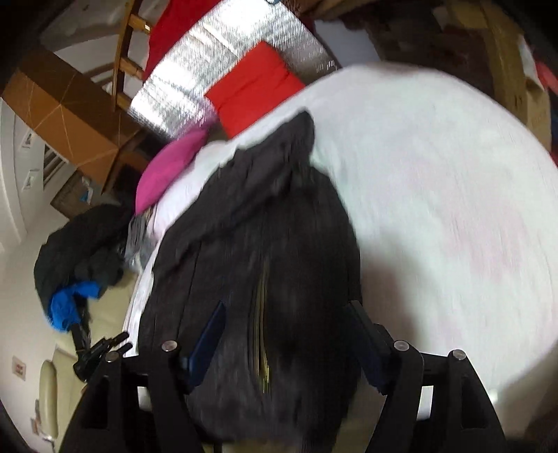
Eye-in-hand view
need distance the surface at (x=330, y=301) to the surface at (x=210, y=320)
(in inches)
=> Around 3.9 inches.
Taking the surface at (x=280, y=190) as the closer one, how much farther is the surface at (x=125, y=199)? (in inches)
=> Around 25.7 inches.
Which of the surface at (x=210, y=320) or the surface at (x=391, y=151) is the shorter distance from the camera?
=> The surface at (x=210, y=320).
Which object, the surface at (x=171, y=247) or the surface at (x=330, y=301), has more distance to the camera?
=> The surface at (x=171, y=247).
Camera distance of the surface at (x=438, y=140)? (in inches)
=> Around 7.5 inches.
